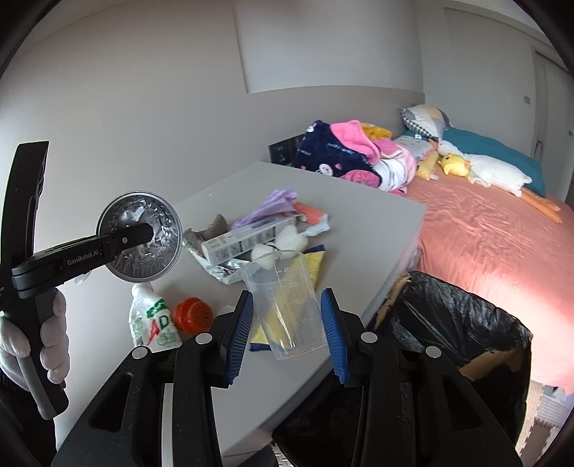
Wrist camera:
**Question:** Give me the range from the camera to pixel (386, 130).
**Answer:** Approx. 830 mm.

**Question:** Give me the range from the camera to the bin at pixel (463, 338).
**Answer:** Approx. 298 mm.

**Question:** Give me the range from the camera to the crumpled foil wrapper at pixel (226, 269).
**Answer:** Approx. 282 mm.

